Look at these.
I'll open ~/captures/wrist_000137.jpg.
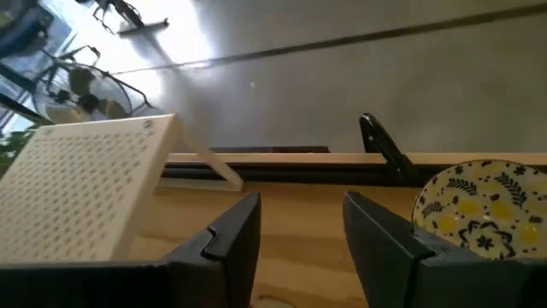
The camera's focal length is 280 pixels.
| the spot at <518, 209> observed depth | 24.2 centimeters |
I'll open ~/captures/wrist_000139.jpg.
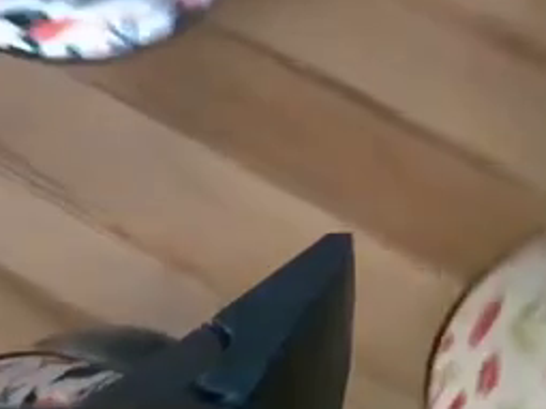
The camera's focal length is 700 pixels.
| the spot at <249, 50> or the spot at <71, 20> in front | the spot at <71, 20> |
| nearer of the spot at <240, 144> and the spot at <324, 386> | the spot at <324, 386> |
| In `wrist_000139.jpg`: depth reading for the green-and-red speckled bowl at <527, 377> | 23.1 centimeters |
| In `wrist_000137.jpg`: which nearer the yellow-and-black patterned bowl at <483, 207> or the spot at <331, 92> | the yellow-and-black patterned bowl at <483, 207> |
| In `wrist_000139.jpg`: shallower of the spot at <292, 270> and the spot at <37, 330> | the spot at <292, 270> |
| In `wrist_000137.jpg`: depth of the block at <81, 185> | 25.9 centimeters |
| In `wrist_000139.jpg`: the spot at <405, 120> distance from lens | 21.0 centimeters |
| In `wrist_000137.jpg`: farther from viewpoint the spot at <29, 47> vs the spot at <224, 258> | the spot at <29, 47> |
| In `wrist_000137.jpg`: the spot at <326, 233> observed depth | 30.8 centimeters |
